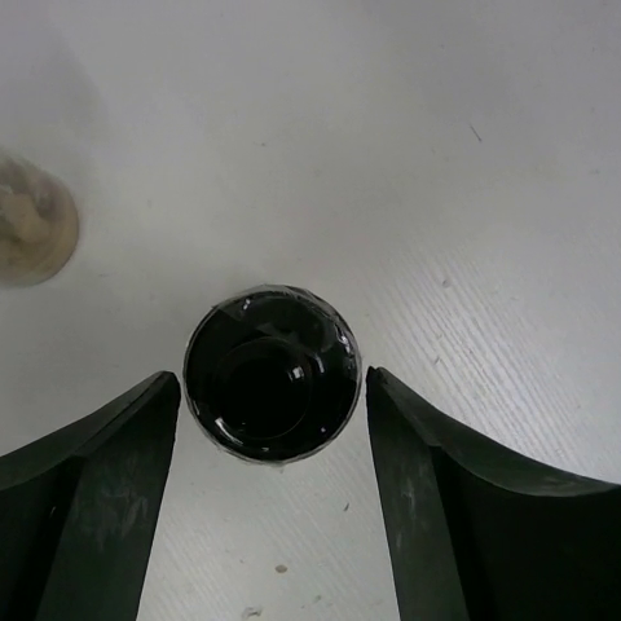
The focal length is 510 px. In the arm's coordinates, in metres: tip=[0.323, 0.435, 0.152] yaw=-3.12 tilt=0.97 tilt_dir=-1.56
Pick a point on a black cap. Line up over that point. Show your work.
Black cap: at (271, 349)
Spot straight below the gripper: (271, 380)
Gap right in the picture ≈ 0.000 m
Gap up in the picture ≈ 0.008 m
Picture right, in the arm's axes = (cos(yaw), sin(yaw)) = (cos(-3.12), sin(-3.12)) = (-1.000, -0.022)
Picture up, in the arm's axes = (-sin(yaw), cos(yaw)) = (0.022, -1.000)
Move = gap right × picture right + gap up × picture up = 0.000 × (-1.000, -0.022) + 0.008 × (0.022, -1.000) = (0.000, -0.008) m
New position = tip + move = (0.323, 0.435) + (0.000, -0.008) = (0.323, 0.427) m
Distance to move = √(0.000² + (-0.008)²) = 0.008 m
Lined up already (within 0.02 m)? 0.008 < 0.02, so yes
